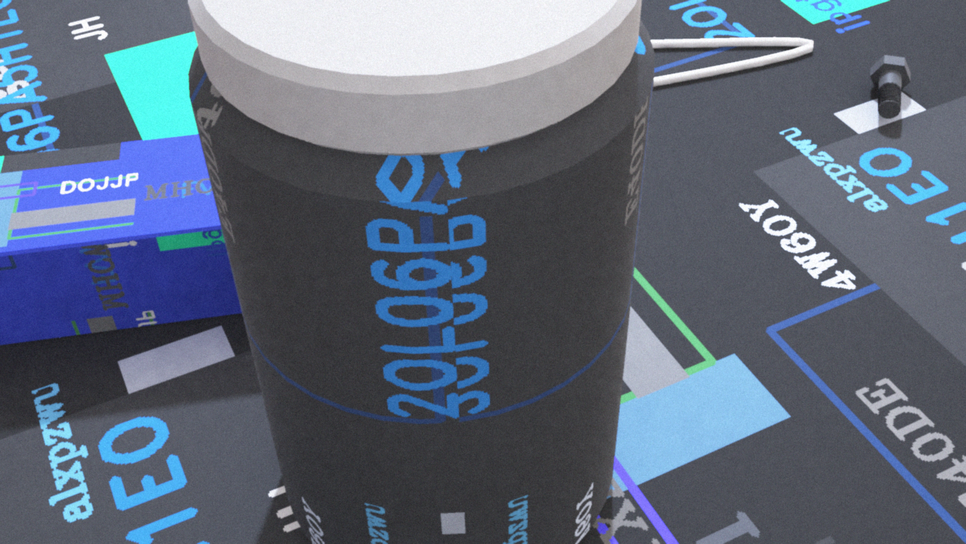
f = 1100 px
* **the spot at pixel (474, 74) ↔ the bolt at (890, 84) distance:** 27.9 cm
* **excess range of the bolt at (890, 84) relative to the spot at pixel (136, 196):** 7.8 cm
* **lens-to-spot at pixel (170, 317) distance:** 33.0 cm
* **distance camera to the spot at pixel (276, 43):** 17.2 cm
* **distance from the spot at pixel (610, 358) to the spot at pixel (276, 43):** 10.0 cm
